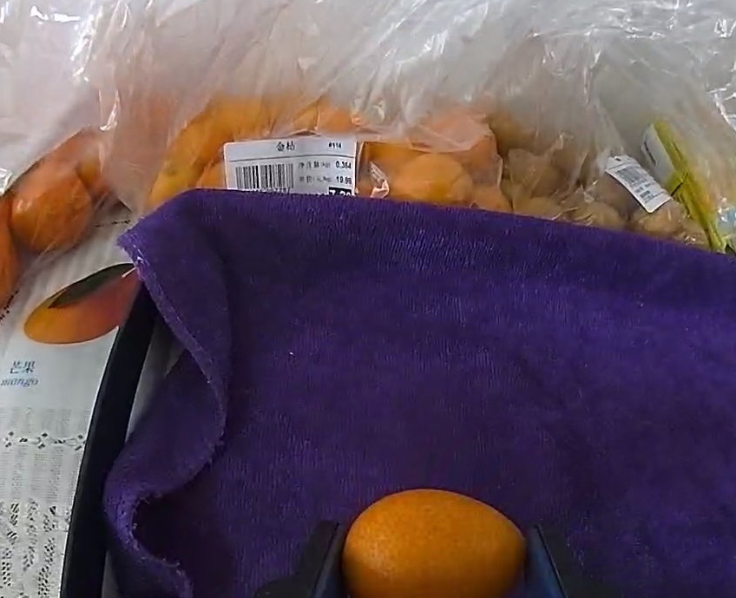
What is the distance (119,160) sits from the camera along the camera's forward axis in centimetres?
20.1

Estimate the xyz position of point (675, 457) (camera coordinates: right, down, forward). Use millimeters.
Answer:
(116, 56, 170)

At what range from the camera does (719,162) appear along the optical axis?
0.186m

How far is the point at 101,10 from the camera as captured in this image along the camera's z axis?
3.59 inches

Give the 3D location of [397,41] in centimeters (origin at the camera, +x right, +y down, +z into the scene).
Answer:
(0.7, -8.7, 16.4)

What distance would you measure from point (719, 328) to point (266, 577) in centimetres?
22.5

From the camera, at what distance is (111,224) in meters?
0.238

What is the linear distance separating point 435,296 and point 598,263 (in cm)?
7.1

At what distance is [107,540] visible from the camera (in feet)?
0.372

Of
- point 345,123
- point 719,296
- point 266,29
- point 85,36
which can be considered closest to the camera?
point 85,36

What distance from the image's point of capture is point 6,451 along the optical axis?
0.151 metres

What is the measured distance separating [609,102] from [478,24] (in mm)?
69

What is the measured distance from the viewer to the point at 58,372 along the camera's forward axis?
0.175m

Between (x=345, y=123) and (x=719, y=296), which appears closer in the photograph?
(x=345, y=123)

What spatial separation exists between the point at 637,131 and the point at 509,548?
189 millimetres

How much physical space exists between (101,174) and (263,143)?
2.92 inches

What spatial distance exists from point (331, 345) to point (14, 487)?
4.92 inches

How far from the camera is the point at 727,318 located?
21.7 cm

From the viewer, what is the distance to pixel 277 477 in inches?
6.08

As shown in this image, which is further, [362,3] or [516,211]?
[516,211]

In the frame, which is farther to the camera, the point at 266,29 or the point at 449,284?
the point at 449,284

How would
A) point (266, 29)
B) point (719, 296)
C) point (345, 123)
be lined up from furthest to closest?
point (719, 296)
point (345, 123)
point (266, 29)

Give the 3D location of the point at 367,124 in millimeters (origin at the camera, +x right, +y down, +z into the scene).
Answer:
(-1, -65, 190)
